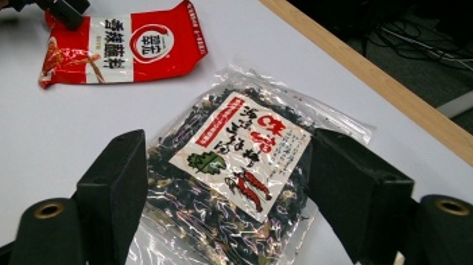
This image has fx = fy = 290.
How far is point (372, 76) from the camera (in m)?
0.44
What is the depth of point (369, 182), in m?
0.07
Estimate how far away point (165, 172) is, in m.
0.27
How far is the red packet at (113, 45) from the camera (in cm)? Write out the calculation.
Physical size ≈ 20.4 cm
Edges: (47, 53), (202, 36)
Size in the image = √((202 − 47)² + (53 − 36)²) = 156 px
Depth = focal length × physical size / size in the image = 290 × 20.4 / 156 = 37.9 cm
